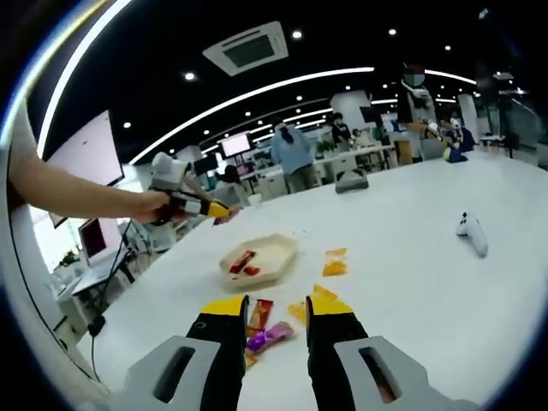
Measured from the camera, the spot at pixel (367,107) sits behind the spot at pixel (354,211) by 2.3 meters.
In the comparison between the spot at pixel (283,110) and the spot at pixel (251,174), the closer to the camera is the spot at pixel (251,174).
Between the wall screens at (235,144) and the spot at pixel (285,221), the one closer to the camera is the spot at pixel (285,221).
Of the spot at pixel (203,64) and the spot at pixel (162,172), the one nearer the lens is the spot at pixel (162,172).
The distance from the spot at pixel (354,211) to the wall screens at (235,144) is 2.7 meters.
